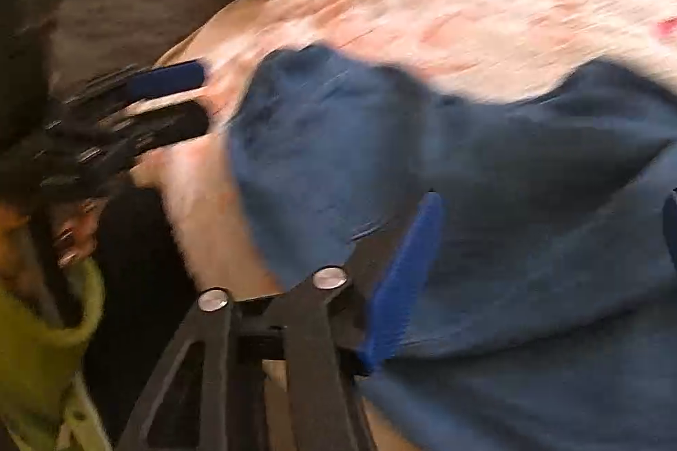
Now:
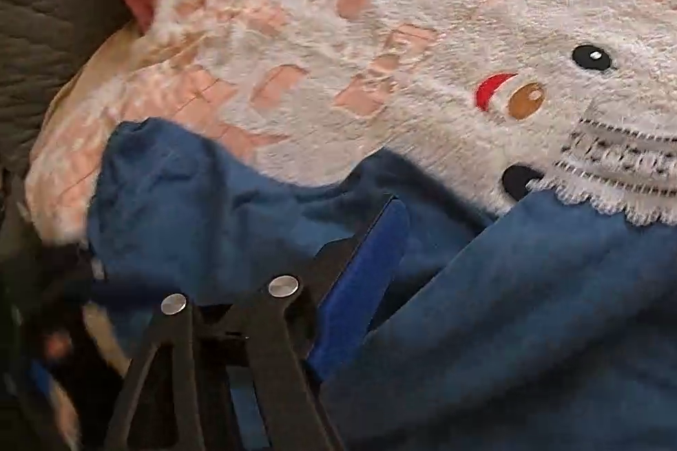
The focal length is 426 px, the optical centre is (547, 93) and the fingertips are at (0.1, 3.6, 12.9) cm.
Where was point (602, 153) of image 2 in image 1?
out of view
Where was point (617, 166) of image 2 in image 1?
out of view
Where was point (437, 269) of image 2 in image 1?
[658, 150]
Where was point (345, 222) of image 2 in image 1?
[561, 121]
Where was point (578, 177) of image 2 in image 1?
out of view
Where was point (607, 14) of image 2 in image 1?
out of view
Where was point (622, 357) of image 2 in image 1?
out of view
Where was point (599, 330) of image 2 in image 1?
out of view
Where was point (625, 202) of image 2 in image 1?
out of view
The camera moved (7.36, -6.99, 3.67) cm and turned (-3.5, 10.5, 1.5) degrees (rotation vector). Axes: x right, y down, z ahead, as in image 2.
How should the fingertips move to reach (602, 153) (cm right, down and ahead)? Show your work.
In image 1: out of view, so can't triangulate
Depth: about 22.7 cm
Right of the camera = (x - centre x) * depth / focal length = (602 - 547) * 22.7 / 426 = 2.9 cm
Down from the camera = (y - centre y) * depth / focal length = (153 - 93) * 22.7 / 426 = 3.2 cm
From the fingertips = (right, down, depth) - fingertips = (2.9, 3.2, 22.7) - (0.1, 3.6, 12.9) = (2.8, -0.4, 9.8) cm
Would closing now pinch that exact spot? no
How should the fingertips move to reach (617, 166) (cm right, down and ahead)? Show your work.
In image 1: out of view, so can't triangulate
Depth: about 21.7 cm
Right of the camera = (x - centre x) * depth / focal length = (617 - 547) * 21.7 / 426 = 3.6 cm
Down from the camera = (y - centre y) * depth / focal length = (166 - 93) * 21.7 / 426 = 3.7 cm
From the fingertips = (right, down, depth) - fingertips = (3.6, 3.7, 21.7) - (0.1, 3.6, 12.9) = (3.5, 0.1, 8.8) cm
Would closing now pinch that exact spot? no
